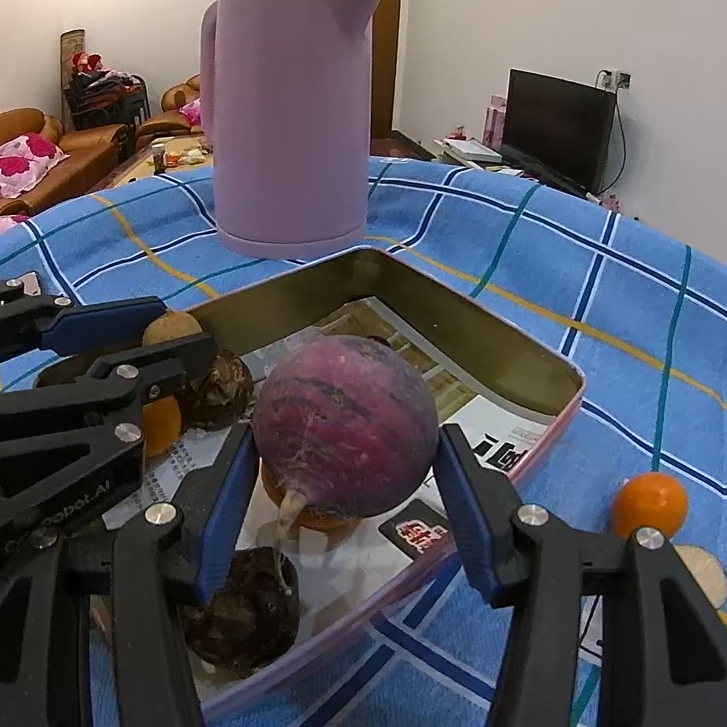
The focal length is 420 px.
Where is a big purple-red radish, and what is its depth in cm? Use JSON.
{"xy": [344, 420], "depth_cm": 9.4}
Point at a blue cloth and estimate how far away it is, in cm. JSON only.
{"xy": [543, 264], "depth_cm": 29.3}
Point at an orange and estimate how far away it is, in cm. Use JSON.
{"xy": [652, 500], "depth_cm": 12.7}
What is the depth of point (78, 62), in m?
2.73
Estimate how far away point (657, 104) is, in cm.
107.3
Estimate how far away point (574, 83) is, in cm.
134.6
